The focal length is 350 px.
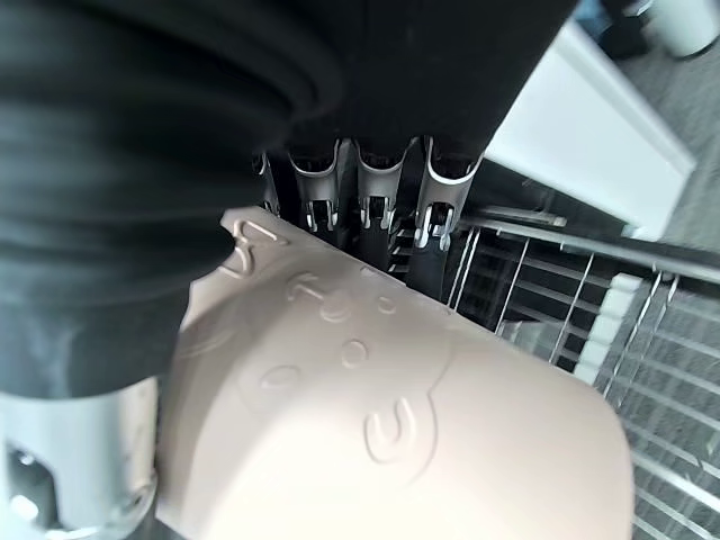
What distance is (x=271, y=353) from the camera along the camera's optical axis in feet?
0.27

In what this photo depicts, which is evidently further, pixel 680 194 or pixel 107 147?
pixel 680 194

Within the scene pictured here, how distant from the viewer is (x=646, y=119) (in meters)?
0.39

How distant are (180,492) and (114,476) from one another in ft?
0.06

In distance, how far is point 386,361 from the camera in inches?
3.21

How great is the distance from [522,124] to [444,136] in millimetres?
260

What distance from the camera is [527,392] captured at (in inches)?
3.29

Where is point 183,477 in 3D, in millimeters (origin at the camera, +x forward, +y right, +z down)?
(75, -33, 40)

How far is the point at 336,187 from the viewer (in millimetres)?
133

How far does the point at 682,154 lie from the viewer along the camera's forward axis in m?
0.47

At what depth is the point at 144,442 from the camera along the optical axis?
6.7cm

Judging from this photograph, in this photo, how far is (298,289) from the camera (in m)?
0.09

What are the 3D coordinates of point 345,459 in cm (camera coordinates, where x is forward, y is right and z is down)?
(7.1, 0.1, 3.4)

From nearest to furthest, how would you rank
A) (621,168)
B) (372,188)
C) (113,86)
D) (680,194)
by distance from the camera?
(113,86), (372,188), (621,168), (680,194)

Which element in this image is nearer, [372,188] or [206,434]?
[206,434]

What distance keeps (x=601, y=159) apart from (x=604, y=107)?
55mm

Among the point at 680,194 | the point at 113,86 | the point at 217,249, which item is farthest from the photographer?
the point at 680,194

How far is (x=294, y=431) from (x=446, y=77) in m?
0.07

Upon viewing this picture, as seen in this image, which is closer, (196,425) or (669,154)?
(196,425)

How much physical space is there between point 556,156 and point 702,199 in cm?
41.1

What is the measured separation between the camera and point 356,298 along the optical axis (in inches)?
3.60

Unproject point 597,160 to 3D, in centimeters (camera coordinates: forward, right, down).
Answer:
(37.0, 27.1, -13.6)

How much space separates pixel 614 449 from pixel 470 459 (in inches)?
1.42
